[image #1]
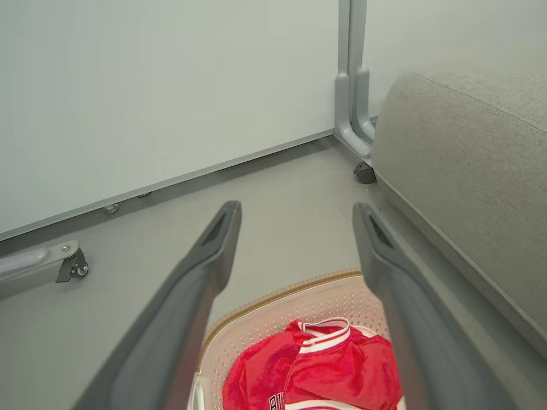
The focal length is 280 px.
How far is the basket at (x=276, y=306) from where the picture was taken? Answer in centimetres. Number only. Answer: 39.8
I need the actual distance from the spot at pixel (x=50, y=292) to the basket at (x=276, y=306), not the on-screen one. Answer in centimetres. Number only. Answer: 54.0
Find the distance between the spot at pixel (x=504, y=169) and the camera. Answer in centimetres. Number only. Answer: 32.4
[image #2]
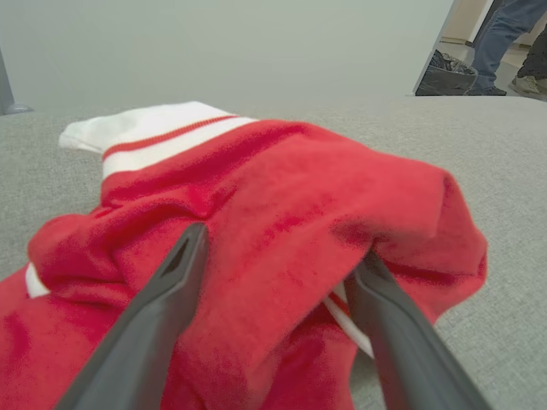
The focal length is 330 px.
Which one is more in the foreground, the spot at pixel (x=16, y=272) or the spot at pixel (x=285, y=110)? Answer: spot at pixel (x=16, y=272)
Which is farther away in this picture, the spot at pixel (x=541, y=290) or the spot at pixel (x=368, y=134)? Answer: spot at pixel (x=368, y=134)
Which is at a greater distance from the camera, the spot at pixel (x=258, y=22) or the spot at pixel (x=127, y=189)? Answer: spot at pixel (x=258, y=22)
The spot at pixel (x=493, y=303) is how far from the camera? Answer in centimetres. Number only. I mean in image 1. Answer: 41.2
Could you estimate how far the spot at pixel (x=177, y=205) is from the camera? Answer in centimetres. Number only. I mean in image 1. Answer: 76.8
